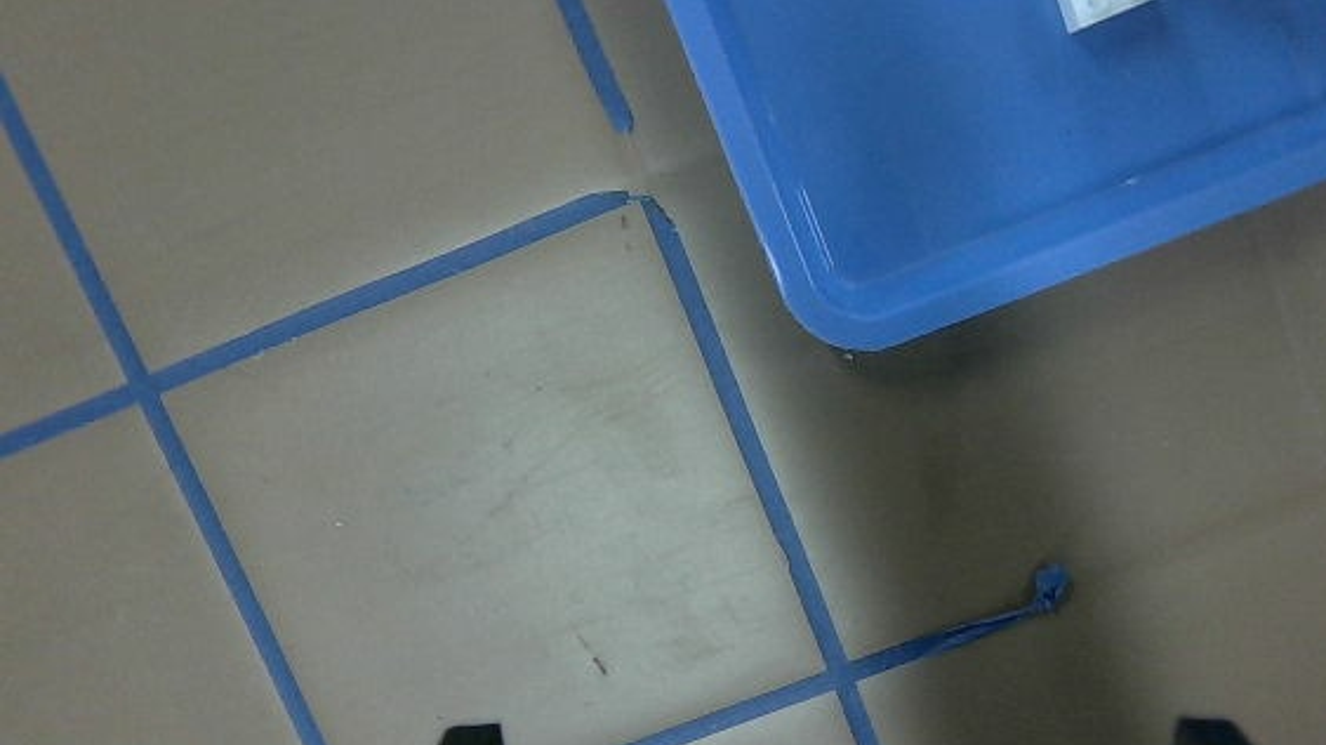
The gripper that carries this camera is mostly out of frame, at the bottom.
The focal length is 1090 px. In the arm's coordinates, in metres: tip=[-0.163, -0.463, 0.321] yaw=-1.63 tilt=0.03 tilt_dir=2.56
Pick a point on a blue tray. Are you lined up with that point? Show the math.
Blue tray: pixel (938, 154)
Spot straight below the gripper: (798, 373)
Offset right in the image ≈ 0.061 m
Offset up in the image ≈ 0.096 m
Image right, in the arm's axes = (cos(yaw), sin(yaw)) = (cos(-1.63), sin(-1.63)) = (-0.059, -0.998)
Image up, in the arm's axes = (-sin(yaw), cos(yaw)) = (0.998, -0.059)
Move = offset right × image right + offset up × image up = 0.061 × (-0.059, -0.998) + 0.096 × (0.998, -0.059) = (0.092, -0.067) m
Goal = tip + move = (-0.163, -0.463) + (0.092, -0.067) = (-0.071, -0.530) m
Distance to move = √(0.092² + (-0.067)²) = 0.114 m
Lined up (within 0.02 m)? 0.114 ≥ 0.02, so no
